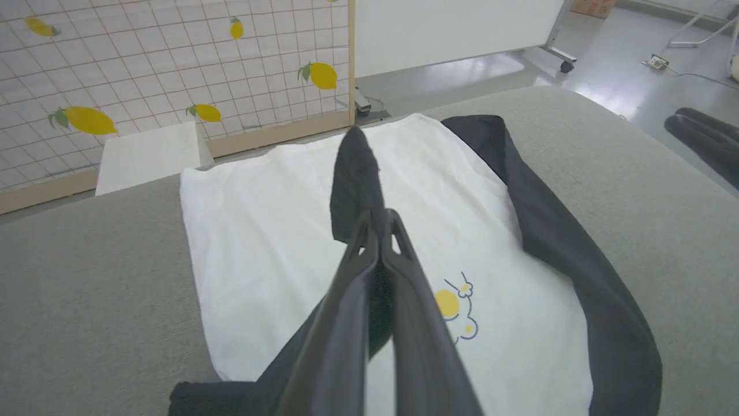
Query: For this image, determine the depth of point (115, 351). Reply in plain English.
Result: I'd estimate 21.9 cm.
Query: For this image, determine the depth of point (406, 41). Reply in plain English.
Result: I'd estimate 105.4 cm.
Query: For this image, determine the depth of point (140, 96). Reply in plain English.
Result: I'd estimate 66.9 cm.
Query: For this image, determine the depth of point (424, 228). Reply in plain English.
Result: I'd estimate 30.7 cm.
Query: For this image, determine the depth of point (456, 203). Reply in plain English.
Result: I'd estimate 33.2 cm.
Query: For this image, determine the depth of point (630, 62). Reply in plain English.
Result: I'd estimate 156.4 cm.
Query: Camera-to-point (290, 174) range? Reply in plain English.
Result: Maybe 35.6 cm.
